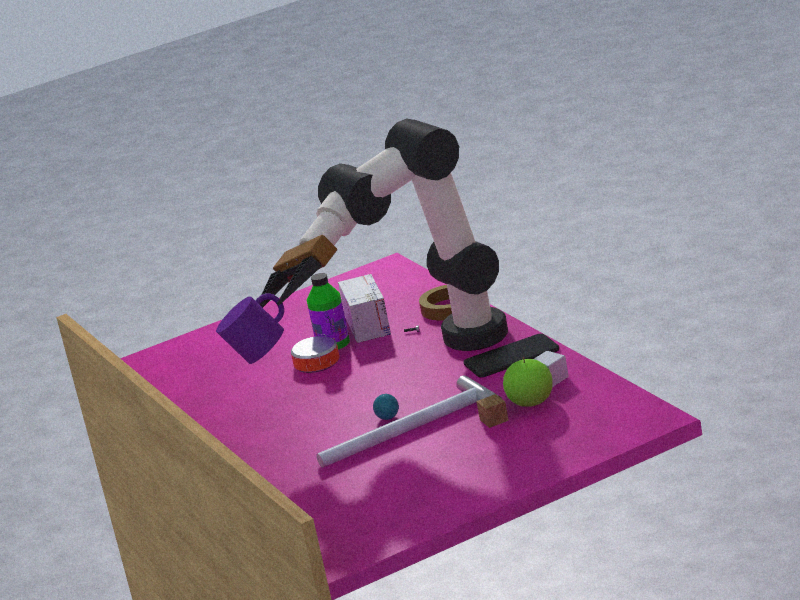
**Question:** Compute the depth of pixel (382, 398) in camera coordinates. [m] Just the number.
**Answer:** 3.63

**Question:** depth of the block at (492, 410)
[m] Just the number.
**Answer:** 3.55

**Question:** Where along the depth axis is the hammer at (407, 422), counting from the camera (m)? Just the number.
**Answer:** 3.58

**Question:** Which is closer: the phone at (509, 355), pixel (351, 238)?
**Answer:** phone at (509, 355)

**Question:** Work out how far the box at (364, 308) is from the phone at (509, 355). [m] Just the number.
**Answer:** 0.31

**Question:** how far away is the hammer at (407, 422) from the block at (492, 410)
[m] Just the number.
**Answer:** 0.15

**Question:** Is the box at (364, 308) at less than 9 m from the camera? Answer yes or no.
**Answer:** yes

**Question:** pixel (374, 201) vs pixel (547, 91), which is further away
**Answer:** pixel (547, 91)

